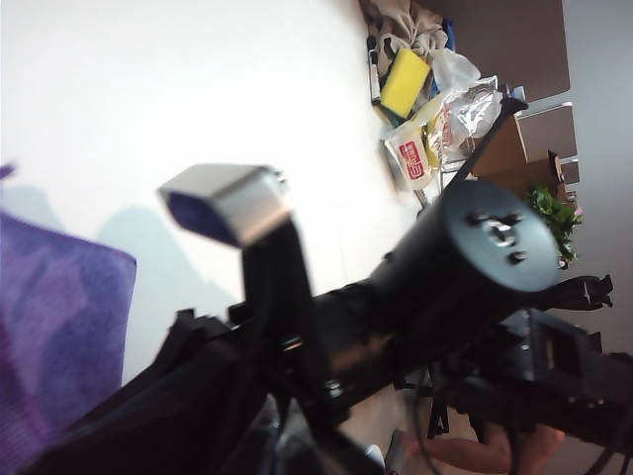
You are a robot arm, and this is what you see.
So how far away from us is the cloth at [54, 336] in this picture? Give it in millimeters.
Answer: 252
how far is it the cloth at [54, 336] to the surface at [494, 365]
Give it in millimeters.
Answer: 236
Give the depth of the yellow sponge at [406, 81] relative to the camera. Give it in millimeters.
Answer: 828
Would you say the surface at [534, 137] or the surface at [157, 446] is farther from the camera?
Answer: surface at [534, 137]
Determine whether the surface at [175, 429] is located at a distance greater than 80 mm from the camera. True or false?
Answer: True.
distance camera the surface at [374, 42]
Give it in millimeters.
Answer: 850
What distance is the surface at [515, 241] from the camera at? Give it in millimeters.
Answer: 190
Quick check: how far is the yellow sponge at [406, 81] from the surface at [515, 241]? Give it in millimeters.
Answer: 704
